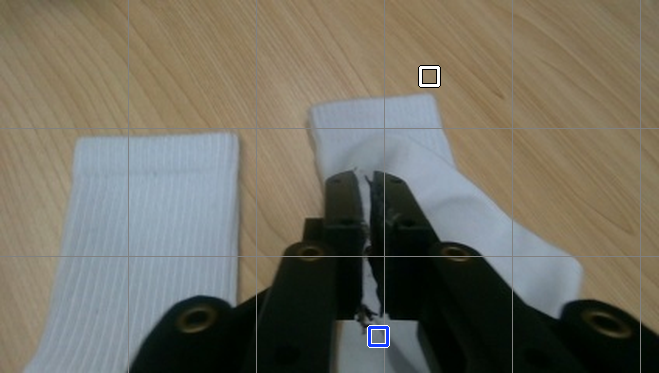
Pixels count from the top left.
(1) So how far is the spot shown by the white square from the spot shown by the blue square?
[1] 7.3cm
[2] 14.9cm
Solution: [2] 14.9cm
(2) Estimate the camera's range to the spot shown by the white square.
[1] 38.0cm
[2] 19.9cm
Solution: [2] 19.9cm
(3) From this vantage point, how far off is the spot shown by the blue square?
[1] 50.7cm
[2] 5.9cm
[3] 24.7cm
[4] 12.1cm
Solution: [4] 12.1cm
